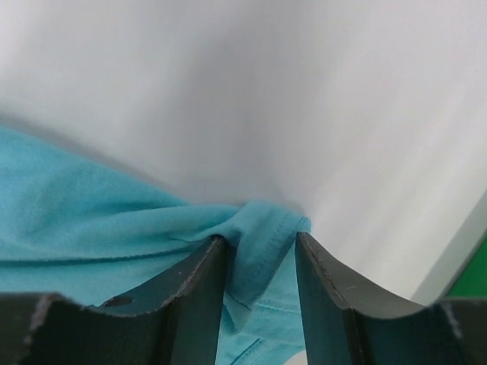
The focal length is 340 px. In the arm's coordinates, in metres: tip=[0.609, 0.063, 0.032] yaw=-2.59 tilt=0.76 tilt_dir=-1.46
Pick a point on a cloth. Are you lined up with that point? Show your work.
Cloth: pixel (69, 226)
Spot straight below the gripper: (256, 247)
Offset right in the picture: about -0.071 m
Offset up in the picture: about 0.018 m
Picture right, in the arm's axes = (cos(yaw), sin(yaw)) = (cos(-2.59), sin(-2.59)) = (-0.852, -0.524)
Picture up, in the arm's axes = (-sin(yaw), cos(yaw)) = (0.524, -0.852)
Move = offset right * picture right + offset up * picture up = -0.071 * (-0.852, -0.524) + 0.018 * (0.524, -0.852) = (0.070, 0.022) m
New position = tip + move = (0.609, 0.063) + (0.070, 0.022) = (0.679, 0.085) m
Length of the move = sqrt(0.070^2 + 0.022^2) = 0.073 m
Lined up (within 0.02 m)? 0.073 >= 0.02, so no
